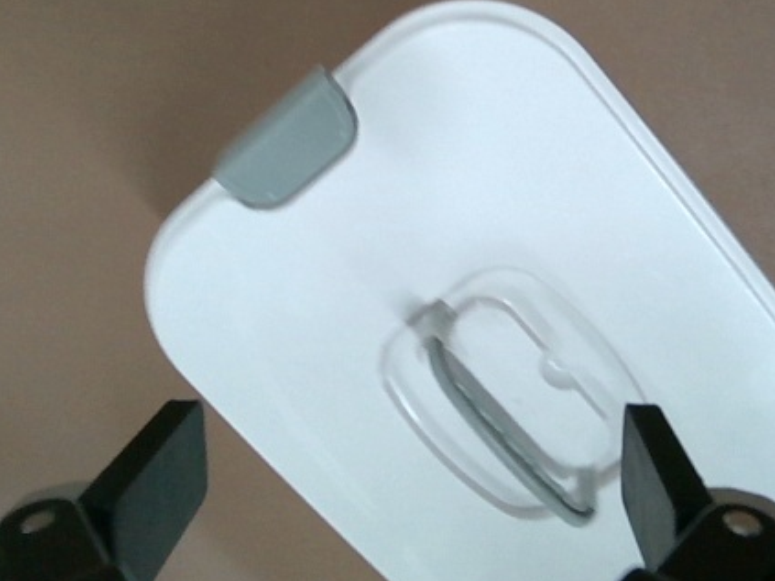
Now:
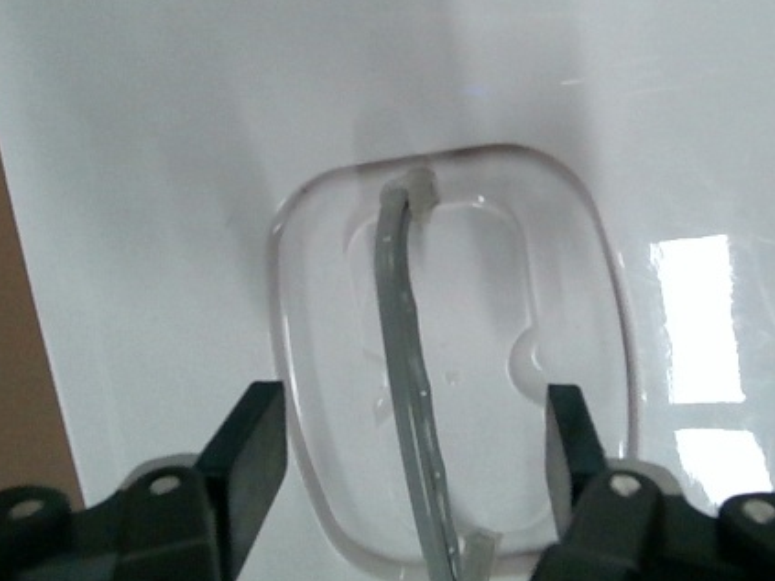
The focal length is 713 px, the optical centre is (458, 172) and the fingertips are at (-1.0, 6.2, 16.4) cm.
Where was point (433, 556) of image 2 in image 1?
[548, 502]
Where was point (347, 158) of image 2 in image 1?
[397, 322]
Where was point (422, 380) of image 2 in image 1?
[495, 419]
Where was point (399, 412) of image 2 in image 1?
[487, 443]
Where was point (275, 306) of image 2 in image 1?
[402, 408]
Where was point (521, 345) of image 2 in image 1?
[543, 364]
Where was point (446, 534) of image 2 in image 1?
[552, 488]
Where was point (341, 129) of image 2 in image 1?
[383, 311]
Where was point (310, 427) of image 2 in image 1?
[455, 458]
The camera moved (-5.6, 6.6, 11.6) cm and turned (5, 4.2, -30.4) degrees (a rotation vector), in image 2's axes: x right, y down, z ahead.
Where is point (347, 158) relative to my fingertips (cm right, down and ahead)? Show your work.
Same point in image 1: (397, 322)
Lens distortion: small
Without the rotation = (397, 322) rotated by (-5, -4.2, 30.4) degrees = (258, 320)
Parallax in y = 320 - 158 = 162 px
Pixels from centre = 320 - 172 = 148 px
Depth = (focal length · move down - pixels from centre · move ahead) / parallax = (713 · 6.6 - 148 · 11.6) / 162 = (4705.8 - 1716.8) / 162 = 2989 / 162 = 18.5 cm
Right of the camera = (x - centre x) · depth / focal length = (347 - 458) · 18.5 / 713 = -2.9 cm
Down from the camera = (y - centre y) · depth / focal length = (158 - 172) · 18.5 / 713 = -0.4 cm
Offset = (right, down, depth) - fingertips = (-2.9, -0.4, 18.5) - (-1.0, 6.2, 16.4) = (-1.9, -6.6, 2.1) cm
Would closing now pinch that exact spot? no
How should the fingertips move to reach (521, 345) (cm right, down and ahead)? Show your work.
Same point in image 1: (543, 364)
Lens distortion: small
Without the rotation = (543, 364) rotated by (-5, -4.2, 30.4) degrees = (366, 433)
Parallax in x = 366 - 521 = -155 px
Pixels from centre = 366 - 458 = -92 px
Depth = (focal length · move right - pixels from centre · move ahead) / parallax = (713 · (-5.6) - (-92) · 11.6) / (-155) = (-3992.8 - (-1067.2)) / (-155) = -2925.6 / (-155) = 18.9 cm
Right of the camera = (x - centre x) · depth / focal length = (521 - 458) · 18.9 / 713 = 1.7 cm
Down from the camera = (y - centre y) · depth / focal length = (345 - 172) · 18.9 / 713 = 4.6 cm
Offset = (right, down, depth) - fingertips = (1.7, 4.6, 18.9) - (-1.0, 6.2, 16.4) = (2.7, -1.6, 2.5) cm
Would closing now pinch that exact spot? no
